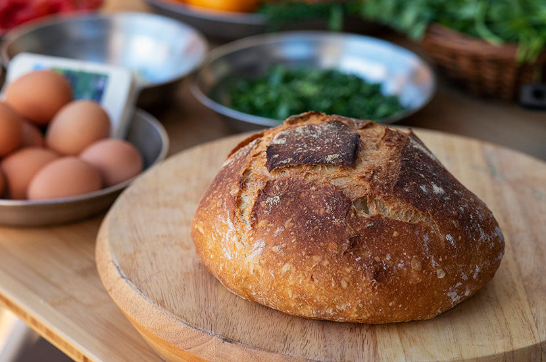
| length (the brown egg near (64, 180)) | 5.5 cm |
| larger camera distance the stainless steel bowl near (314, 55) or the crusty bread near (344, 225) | The stainless steel bowl |
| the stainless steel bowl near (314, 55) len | 23.3 cm |
